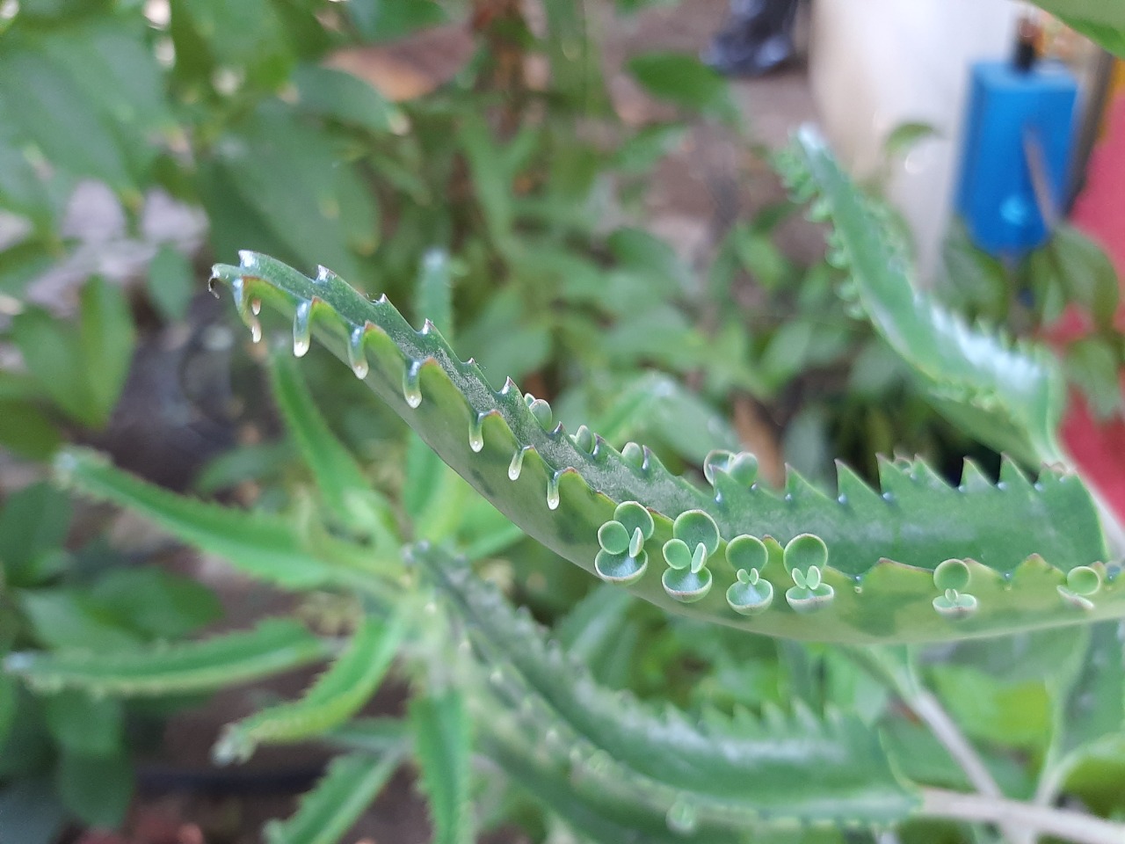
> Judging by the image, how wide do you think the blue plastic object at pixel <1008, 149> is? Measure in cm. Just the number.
6.7
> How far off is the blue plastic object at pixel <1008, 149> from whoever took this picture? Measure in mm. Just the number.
722
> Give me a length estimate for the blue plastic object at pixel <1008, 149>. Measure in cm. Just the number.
12.0
